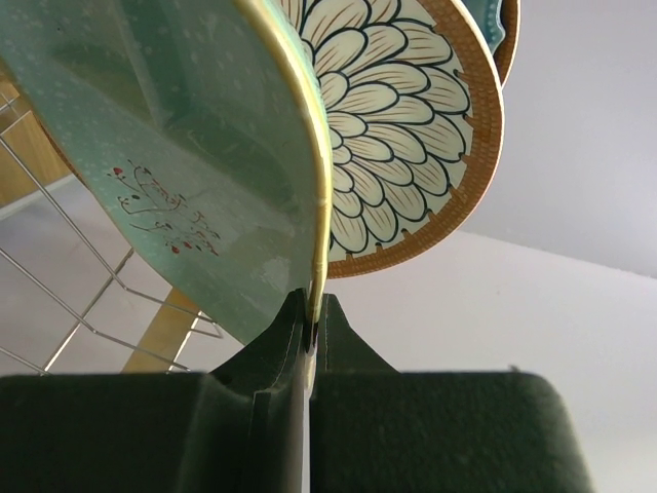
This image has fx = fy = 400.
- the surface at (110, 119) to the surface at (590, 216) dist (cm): 60
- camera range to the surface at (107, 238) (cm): 53
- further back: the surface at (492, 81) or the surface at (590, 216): surface at (590, 216)
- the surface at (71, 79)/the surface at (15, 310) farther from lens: surface at (15, 310)
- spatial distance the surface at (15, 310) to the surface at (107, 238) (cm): 13
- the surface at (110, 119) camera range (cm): 16
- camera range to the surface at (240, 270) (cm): 19
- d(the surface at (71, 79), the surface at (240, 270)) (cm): 10
